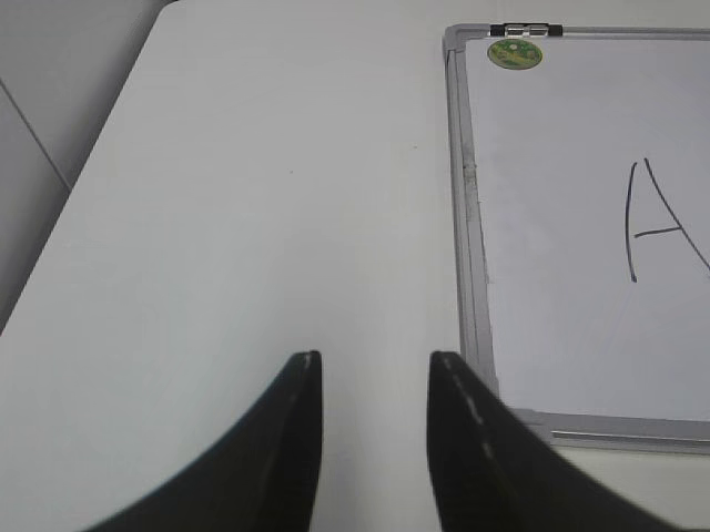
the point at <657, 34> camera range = 57.3 centimeters
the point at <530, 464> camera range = 7.5 centimeters
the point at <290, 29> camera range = 61.7 centimeters
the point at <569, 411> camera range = 33.3 centimeters
